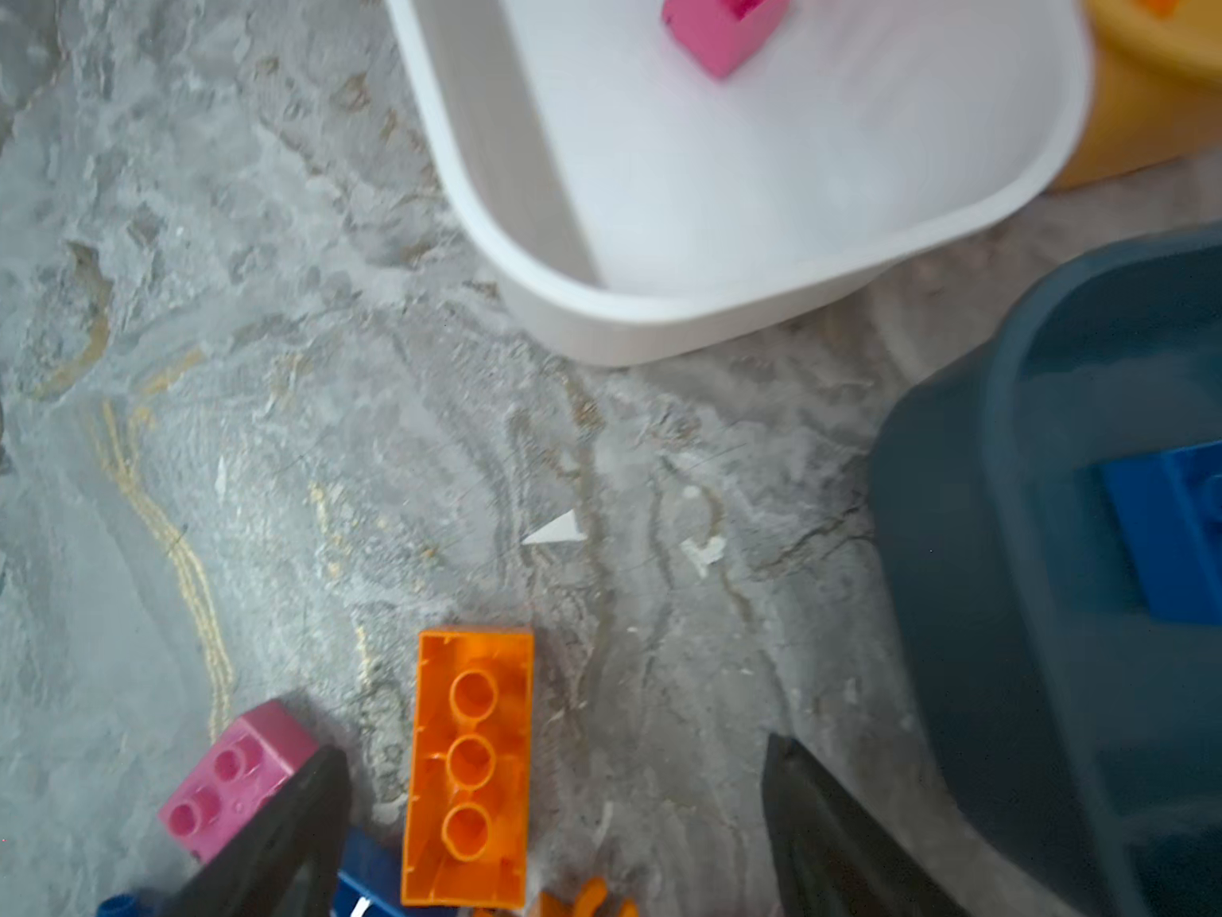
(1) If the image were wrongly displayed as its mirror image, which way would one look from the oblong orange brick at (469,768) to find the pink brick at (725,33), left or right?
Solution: left
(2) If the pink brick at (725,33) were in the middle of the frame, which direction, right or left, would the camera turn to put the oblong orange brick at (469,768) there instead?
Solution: left
